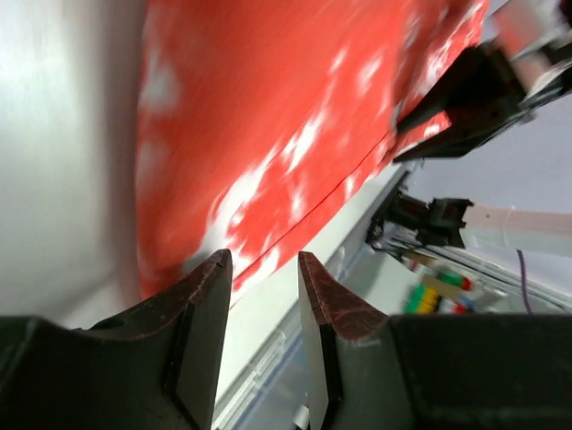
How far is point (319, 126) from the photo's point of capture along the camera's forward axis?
200 millimetres

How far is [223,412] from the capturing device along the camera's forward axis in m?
0.327

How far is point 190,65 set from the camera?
108mm

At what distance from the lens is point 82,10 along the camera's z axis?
0.295 ft

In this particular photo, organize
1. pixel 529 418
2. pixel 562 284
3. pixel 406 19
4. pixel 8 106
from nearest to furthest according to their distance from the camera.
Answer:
pixel 529 418, pixel 8 106, pixel 406 19, pixel 562 284

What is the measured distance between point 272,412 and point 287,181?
46.6cm

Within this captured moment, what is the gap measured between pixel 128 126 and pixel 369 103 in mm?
184

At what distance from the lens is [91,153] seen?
0.355 feet

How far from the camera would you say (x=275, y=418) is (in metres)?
0.585

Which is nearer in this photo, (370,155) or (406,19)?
(406,19)

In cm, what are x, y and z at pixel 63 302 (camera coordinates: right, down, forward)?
(-7.6, 3.0, 12.1)

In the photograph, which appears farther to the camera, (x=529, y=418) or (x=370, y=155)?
(x=370, y=155)

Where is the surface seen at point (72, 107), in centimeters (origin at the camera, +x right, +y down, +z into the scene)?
(-5.9, -3.0, 9.7)

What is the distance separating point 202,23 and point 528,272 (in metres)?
1.064

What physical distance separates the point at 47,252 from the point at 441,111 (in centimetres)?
37.3

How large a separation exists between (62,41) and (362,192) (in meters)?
0.412

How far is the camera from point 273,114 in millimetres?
149

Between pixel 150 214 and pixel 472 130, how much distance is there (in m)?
0.312

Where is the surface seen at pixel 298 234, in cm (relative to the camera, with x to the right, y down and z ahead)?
(0.8, 1.3, 23.8)

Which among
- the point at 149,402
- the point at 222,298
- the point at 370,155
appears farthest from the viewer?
the point at 370,155

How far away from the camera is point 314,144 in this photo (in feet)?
0.667

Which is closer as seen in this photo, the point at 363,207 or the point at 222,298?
the point at 222,298

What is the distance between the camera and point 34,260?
0.105 meters
